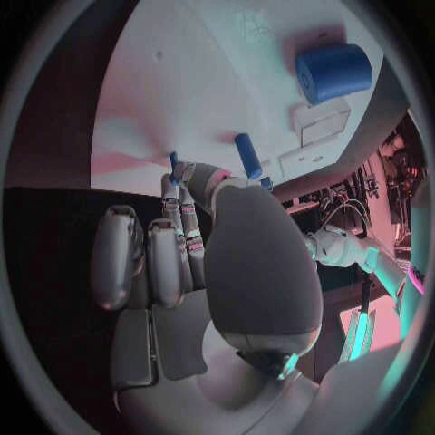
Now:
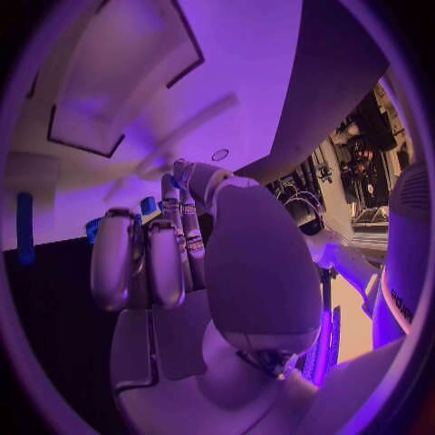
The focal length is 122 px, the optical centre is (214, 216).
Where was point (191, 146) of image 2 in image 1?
[311, 151]
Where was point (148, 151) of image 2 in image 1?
[294, 148]
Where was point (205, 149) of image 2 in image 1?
[314, 154]
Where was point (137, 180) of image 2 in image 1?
[275, 163]
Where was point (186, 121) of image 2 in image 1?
[316, 140]
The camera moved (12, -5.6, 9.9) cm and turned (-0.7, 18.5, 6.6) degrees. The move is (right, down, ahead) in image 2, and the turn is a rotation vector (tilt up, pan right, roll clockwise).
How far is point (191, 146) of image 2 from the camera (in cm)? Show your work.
Same point in image 1: (311, 151)
Lens distortion: too large to triangulate
Estimated depth: about 10.7 cm
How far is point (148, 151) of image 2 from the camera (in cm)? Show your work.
Same point in image 1: (294, 148)
Lens distortion: too large to triangulate
Estimated depth: about 9.3 cm
